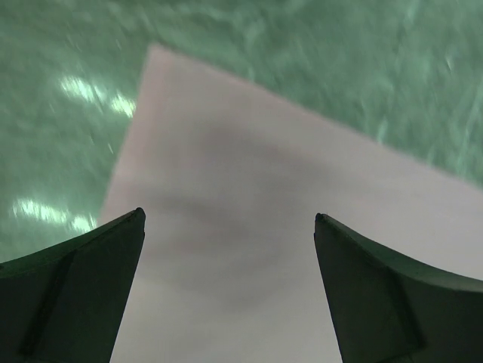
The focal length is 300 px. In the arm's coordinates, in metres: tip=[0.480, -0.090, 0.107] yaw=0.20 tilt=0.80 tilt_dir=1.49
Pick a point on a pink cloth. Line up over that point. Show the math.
Pink cloth: at (230, 169)
Going straight down, the gripper lands at: (203, 191)
Error right in the picture: about 0.023 m
Error up in the picture: about 0.017 m
Picture right, in the arm's axes = (cos(yaw), sin(yaw)) = (cos(0.20), sin(0.20)) = (0.980, 0.199)
Picture up, in the arm's axes = (-sin(yaw), cos(yaw)) = (-0.199, 0.980)
Move = error right * picture right + error up * picture up = 0.023 * (0.980, 0.199) + 0.017 * (-0.199, 0.980) = (0.019, 0.021) m
Goal = tip + move = (0.480, -0.090) + (0.019, 0.021) = (0.499, -0.069) m
Length of the move = sqrt(0.019^2 + 0.021^2) = 0.028 m
Already lined up (within 0.02 m)? 0.028 >= 0.02, so no
